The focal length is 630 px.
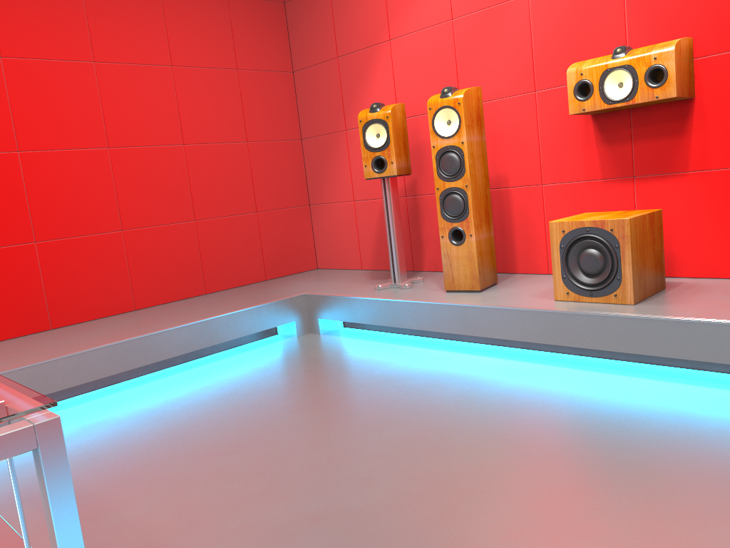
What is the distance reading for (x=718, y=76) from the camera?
2779 millimetres

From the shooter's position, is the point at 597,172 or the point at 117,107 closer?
the point at 597,172

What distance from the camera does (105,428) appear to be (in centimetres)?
259

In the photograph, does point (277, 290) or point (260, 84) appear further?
point (260, 84)

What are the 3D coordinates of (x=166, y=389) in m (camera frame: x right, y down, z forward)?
(-0.95, 0.56, 3.04)

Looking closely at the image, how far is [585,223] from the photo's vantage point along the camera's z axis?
8.82 feet

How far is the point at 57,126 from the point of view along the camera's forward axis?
141 inches

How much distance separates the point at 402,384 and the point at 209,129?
2450mm

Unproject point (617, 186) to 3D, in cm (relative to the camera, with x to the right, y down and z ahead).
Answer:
(127, -44, 318)

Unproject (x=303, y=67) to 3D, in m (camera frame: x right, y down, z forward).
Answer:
(-0.46, -1.52, 4.67)

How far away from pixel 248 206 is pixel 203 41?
113 cm

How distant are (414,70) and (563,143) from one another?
1120 millimetres

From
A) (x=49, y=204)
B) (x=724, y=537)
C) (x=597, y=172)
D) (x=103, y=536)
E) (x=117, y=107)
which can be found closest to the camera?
(x=724, y=537)

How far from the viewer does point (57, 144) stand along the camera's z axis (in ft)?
11.8

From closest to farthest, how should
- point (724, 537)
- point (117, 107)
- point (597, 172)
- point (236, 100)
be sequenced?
point (724, 537)
point (597, 172)
point (117, 107)
point (236, 100)

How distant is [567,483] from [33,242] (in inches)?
121

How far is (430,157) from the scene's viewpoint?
13.1ft

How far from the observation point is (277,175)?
4.68 m

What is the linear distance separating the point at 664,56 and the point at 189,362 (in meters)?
2.78

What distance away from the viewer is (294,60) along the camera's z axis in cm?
472

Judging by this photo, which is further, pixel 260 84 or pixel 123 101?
pixel 260 84

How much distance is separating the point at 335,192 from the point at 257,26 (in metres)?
1.30

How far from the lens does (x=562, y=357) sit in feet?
9.30
